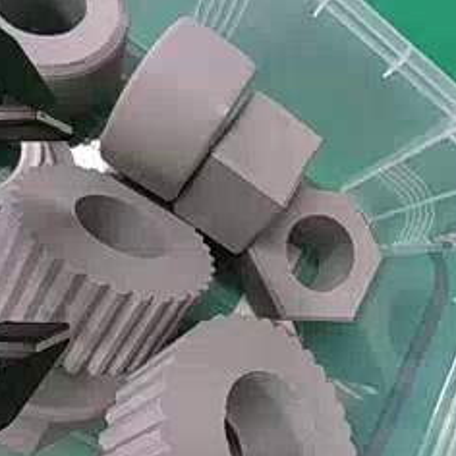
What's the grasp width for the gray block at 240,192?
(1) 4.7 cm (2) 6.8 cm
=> 1
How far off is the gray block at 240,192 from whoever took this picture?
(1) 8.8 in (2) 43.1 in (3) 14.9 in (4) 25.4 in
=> 1
